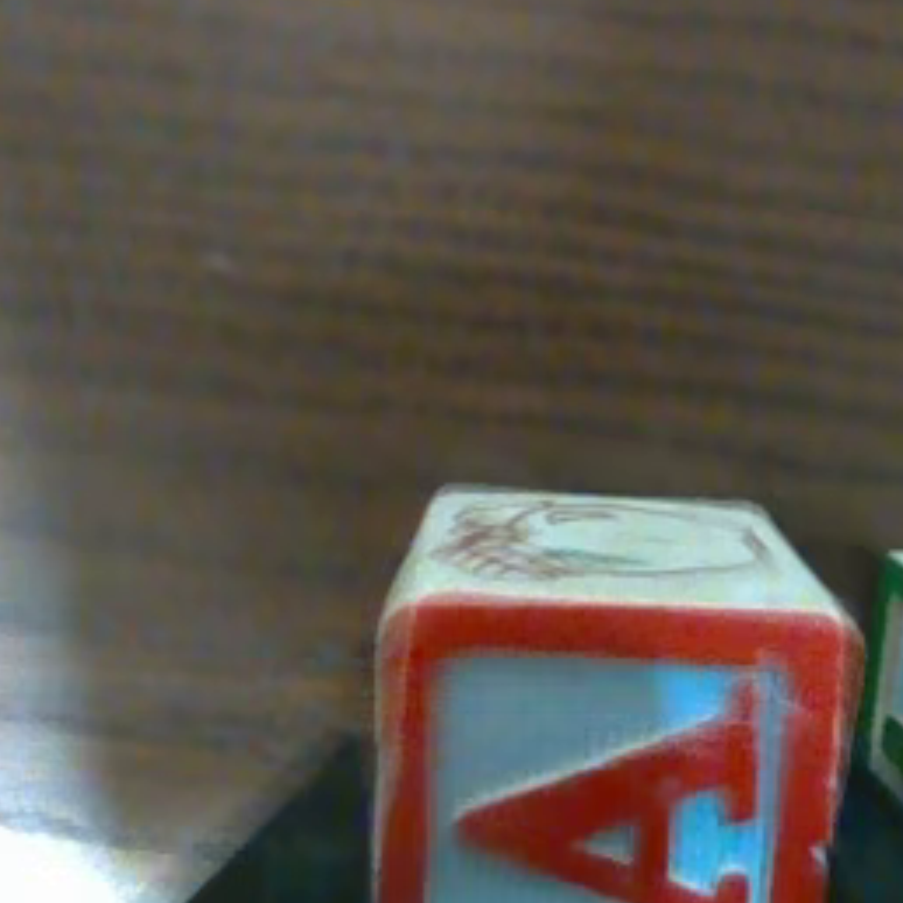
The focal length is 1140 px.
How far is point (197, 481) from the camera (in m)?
0.10
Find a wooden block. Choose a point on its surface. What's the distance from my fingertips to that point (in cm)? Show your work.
Where the fingertips would meet: at (579, 797), depth ≈ 9.5 cm
Wooden block: at (621, 638), depth ≈ 7.2 cm
Forward = object depth - fingertip depth = 7.2 - 9.5 = -2.3 cm
Right of the fingertips ≈ 0.3 cm
Down from the fingertips ≈ -1.8 cm
Distance = √(forward² + right² + down²) = √((-2.3)² + 0.3² + (-1.8)²) = 2.9 cm
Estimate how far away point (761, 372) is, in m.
0.10
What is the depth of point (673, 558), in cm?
8.4
